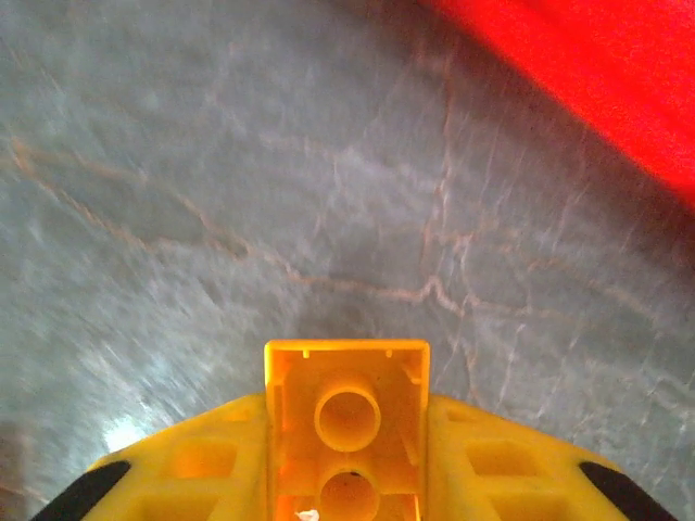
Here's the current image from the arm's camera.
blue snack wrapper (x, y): Not in frame
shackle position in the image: Shackle not found
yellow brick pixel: (x=348, y=417)
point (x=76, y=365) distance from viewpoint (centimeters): 11.8
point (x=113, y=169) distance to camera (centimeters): 12.1
